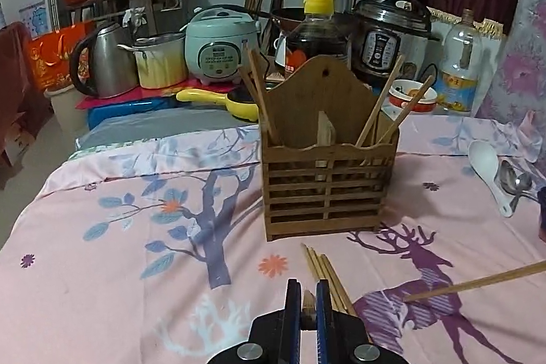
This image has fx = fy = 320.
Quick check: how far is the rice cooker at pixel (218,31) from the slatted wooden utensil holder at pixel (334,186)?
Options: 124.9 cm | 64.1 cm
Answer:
64.1 cm
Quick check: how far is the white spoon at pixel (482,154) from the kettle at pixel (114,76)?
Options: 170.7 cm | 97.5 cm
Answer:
97.5 cm
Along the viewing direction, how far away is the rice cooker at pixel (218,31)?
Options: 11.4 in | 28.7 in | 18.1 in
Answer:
28.7 in
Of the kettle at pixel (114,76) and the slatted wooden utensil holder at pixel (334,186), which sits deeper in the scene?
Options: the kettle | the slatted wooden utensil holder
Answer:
the kettle
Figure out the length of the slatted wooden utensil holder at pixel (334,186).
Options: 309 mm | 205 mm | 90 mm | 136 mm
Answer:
205 mm
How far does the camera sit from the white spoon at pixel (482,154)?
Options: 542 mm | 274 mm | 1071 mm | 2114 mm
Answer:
542 mm
